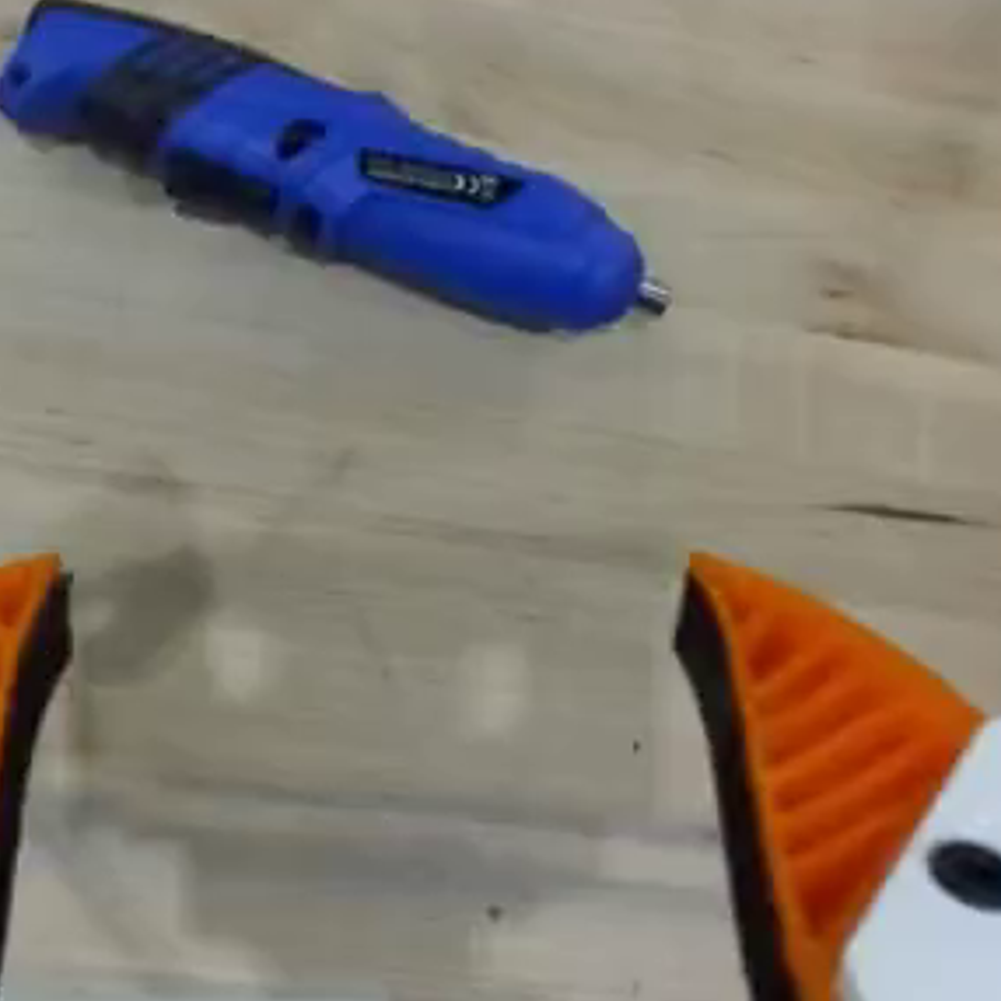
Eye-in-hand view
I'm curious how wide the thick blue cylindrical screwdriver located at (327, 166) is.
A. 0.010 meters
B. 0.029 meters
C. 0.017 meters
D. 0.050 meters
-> D. 0.050 meters
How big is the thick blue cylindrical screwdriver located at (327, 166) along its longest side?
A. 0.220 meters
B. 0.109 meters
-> A. 0.220 meters
